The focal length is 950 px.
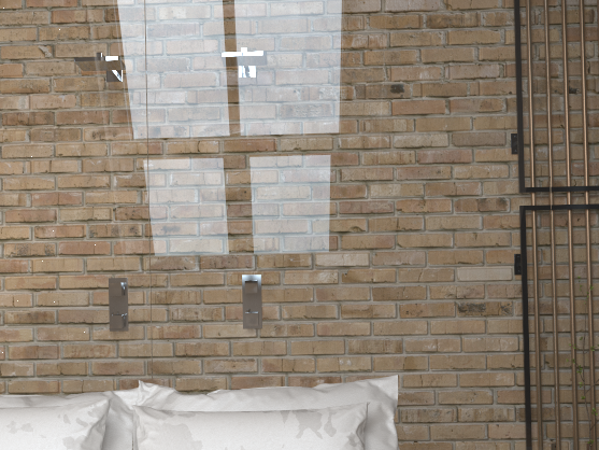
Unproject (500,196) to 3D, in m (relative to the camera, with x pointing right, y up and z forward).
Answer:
(0.70, 0.10, 3.40)

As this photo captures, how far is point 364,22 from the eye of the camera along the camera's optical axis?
3.42m

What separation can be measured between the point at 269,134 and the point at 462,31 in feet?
2.51

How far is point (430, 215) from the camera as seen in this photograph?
3391 mm

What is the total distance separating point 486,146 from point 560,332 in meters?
1.31

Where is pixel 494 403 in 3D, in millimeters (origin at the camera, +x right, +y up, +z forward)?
(674, -620, 3359)

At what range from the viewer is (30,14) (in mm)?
3401

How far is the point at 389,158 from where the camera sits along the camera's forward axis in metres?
3.40

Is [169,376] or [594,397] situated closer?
[169,376]

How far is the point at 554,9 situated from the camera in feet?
14.5

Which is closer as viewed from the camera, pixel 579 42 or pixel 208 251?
pixel 208 251

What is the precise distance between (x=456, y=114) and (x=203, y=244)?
3.28ft

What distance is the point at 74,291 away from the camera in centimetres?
335

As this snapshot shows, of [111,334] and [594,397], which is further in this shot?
[594,397]

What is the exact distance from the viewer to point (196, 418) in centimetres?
285

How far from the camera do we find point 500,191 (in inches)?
134

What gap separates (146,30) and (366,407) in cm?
154

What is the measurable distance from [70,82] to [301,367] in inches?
51.6

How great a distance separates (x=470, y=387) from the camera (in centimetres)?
336

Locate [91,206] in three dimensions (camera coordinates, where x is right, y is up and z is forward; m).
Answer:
(-0.74, 0.07, 3.37)

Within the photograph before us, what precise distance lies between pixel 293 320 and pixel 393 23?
1104 millimetres
